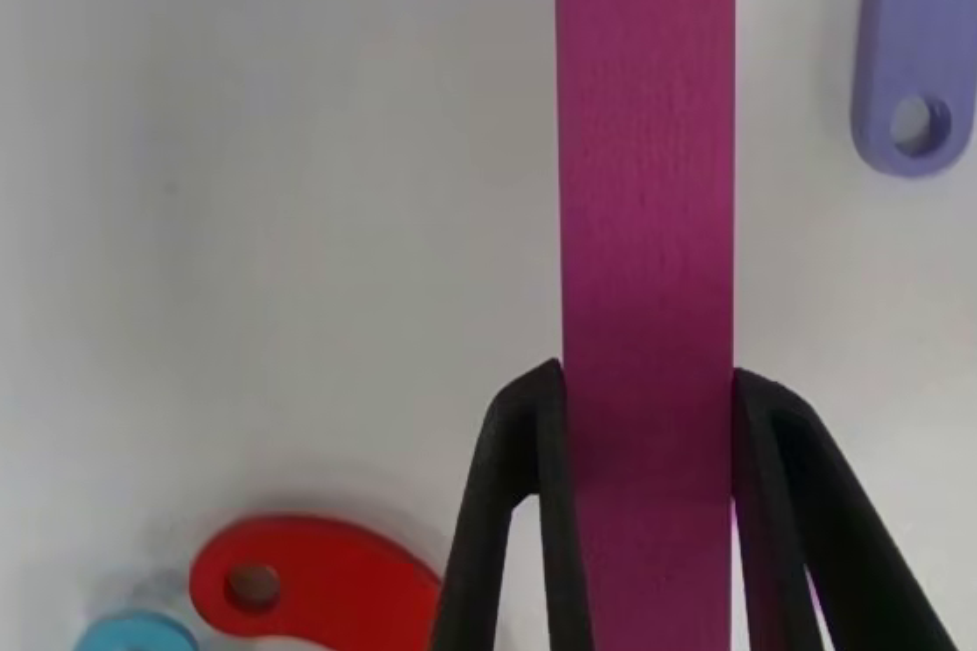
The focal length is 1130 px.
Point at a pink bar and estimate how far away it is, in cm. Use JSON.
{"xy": [671, 258], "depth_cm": 12.1}
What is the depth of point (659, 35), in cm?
11.5
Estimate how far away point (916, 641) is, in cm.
9.2
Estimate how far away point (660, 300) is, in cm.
12.2
